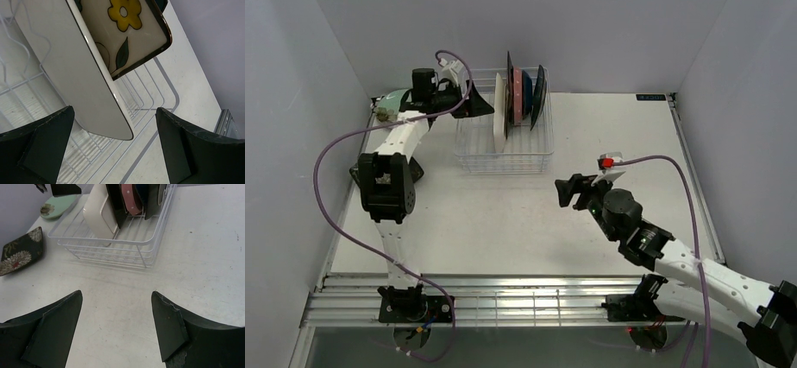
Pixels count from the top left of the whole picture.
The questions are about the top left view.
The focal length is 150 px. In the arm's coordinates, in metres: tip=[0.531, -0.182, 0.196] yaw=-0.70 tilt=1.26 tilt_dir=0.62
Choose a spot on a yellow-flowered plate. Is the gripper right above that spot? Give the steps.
Yellow-flowered plate: at (126, 34)
Where the gripper would land: (60, 123)
Error right in the picture ≈ 0.014 m
Error up in the picture ≈ 0.095 m
Picture right, in the arm's axes = (cos(yaw), sin(yaw)) = (cos(-0.70), sin(-0.70)) = (0.765, -0.644)
Picture up, in the arm's axes = (-sin(yaw), cos(yaw)) = (0.644, 0.765)
Move = error right · picture right + error up · picture up = 0.014 · (0.765, -0.644) + 0.095 · (0.644, 0.765) = (0.072, 0.064) m
Target = tip + move = (0.531, -0.182) + (0.072, 0.064) = (0.603, -0.118) m
Length of the move = √(0.072² + 0.064²) = 0.096 m
Lined up (within 0.02 m)? 0.096 ≥ 0.02, so no
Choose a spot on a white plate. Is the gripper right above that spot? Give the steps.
White plate: at (76, 69)
Where the gripper would land: (60, 123)
Error right in the picture ≈ -0.021 m (measured parallel to the ground, though from here the point appears right of the landing spot)
Error up in the picture ≈ 0.062 m
Picture right, in the arm's axes = (cos(yaw), sin(yaw)) = (cos(-0.70), sin(-0.70)) = (0.765, -0.644)
Picture up, in the arm's axes = (-sin(yaw), cos(yaw)) = (0.644, 0.765)
Move = error right · picture right + error up · picture up = -0.021 · (0.765, -0.644) + 0.062 · (0.644, 0.765) = (0.024, 0.061) m
Target = tip + move = (0.531, -0.182) + (0.024, 0.061) = (0.555, -0.121) m
Length of the move = √(0.024² + 0.061²) = 0.066 m
Lined up (within 0.02 m)? 0.066 ≥ 0.02, so no
